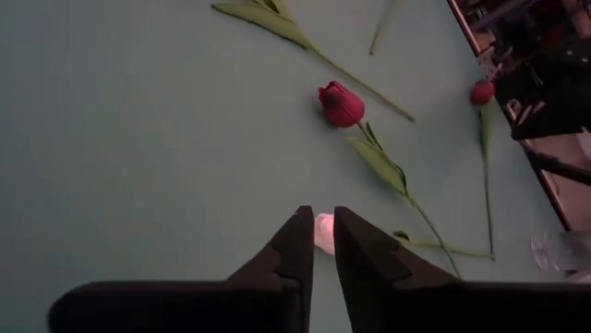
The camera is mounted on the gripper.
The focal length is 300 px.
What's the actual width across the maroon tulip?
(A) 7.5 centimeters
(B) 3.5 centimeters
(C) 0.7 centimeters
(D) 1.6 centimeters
(B) 3.5 centimeters
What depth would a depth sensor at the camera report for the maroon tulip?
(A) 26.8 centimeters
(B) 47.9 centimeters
(A) 26.8 centimeters
